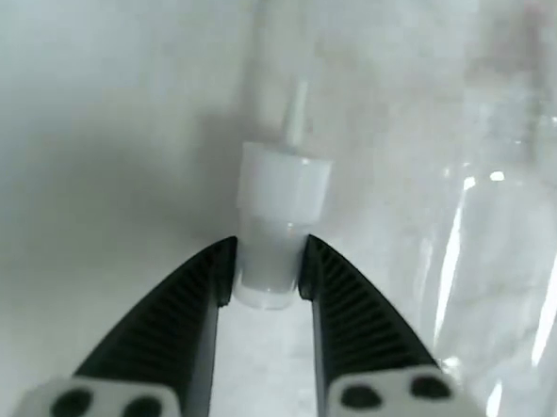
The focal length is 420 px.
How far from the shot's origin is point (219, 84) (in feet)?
0.456

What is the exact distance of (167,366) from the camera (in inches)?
3.46

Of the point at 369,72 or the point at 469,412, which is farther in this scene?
the point at 369,72

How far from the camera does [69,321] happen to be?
148mm

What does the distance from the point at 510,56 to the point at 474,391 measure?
0.416 ft

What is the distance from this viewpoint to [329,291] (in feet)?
0.362

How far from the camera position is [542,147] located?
15.0 cm

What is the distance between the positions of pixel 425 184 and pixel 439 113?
0.025 meters

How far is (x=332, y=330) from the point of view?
98 mm

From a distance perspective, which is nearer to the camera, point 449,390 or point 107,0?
point 449,390

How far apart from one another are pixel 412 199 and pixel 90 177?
4.33 inches

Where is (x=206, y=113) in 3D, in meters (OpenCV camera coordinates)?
(-0.023, -0.031, 0.140)

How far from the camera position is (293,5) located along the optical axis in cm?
13.7

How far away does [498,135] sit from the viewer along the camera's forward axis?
149 mm

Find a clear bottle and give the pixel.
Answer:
(509, 265)

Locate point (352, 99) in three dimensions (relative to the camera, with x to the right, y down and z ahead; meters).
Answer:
(0.025, -0.037, 0.144)

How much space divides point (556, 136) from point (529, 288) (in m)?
0.057
